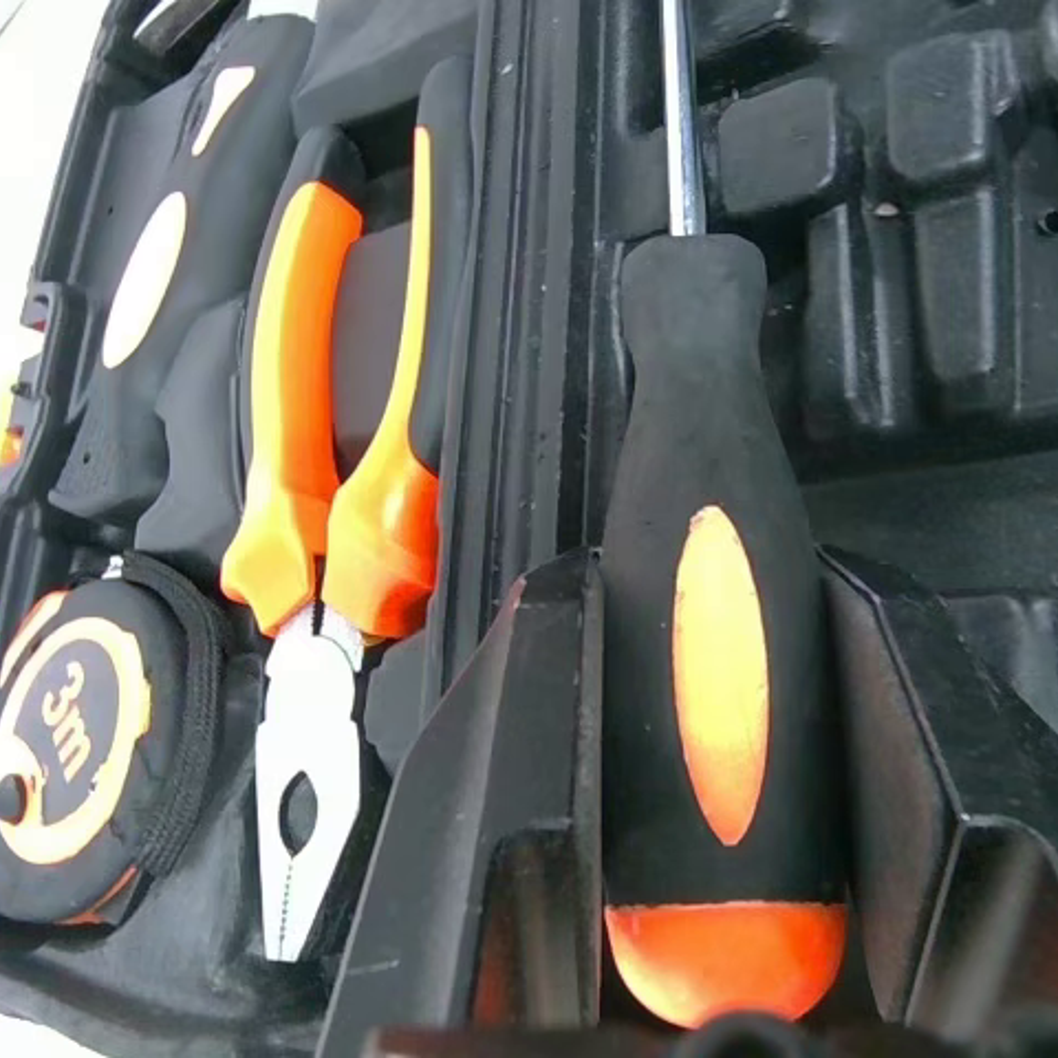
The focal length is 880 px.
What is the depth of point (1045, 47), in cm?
10.2
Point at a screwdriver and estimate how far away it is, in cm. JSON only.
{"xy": [724, 836], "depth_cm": 7.3}
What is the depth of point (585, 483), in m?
0.12
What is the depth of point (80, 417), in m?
0.18
